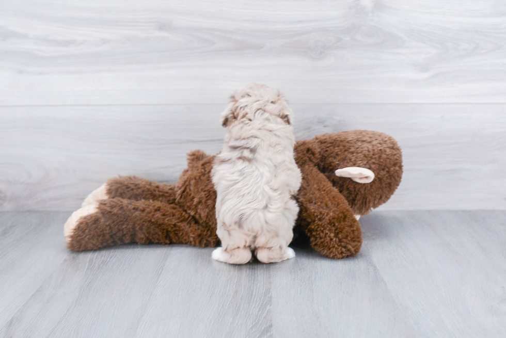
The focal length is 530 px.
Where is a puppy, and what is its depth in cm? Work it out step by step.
Position in the image: (256, 178)
Edge pixels: (247, 262), (259, 85)
Size in pixels = sqrt((259 - 247)^2 + (262 - 85)^2) = 177 px
True size: about 23.6 cm
Distance = focal length * true size / size in pixels = 530 * 23.6 / 177 = 70.7 cm
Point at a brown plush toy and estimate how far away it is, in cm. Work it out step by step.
Position in the image: (199, 197)
Edge pixels: (64, 226), (400, 177)
Size in pixels = sqrt((400 - 64)^2 + (226 - 177)^2) = 340 px
True size: about 49.6 cm
Distance = focal length * true size / size in pixels = 530 * 49.6 / 340 = 77.3 cm
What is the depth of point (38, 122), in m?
0.889
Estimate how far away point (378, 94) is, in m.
0.868
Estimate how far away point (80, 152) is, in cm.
89.8
